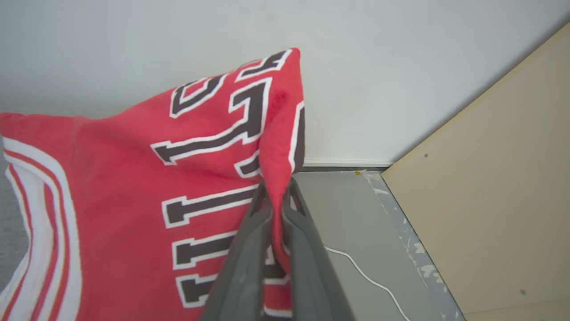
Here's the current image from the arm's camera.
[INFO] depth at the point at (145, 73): 13.9 inches
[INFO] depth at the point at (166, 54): 13.4 inches
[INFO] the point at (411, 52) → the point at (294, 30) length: 10.7 inches
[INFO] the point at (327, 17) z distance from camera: 14.4 inches
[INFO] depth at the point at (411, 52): 18.1 inches
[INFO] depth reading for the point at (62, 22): 10.6 inches
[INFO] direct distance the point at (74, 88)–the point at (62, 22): 3.9 inches
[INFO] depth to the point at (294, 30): 14.5 inches
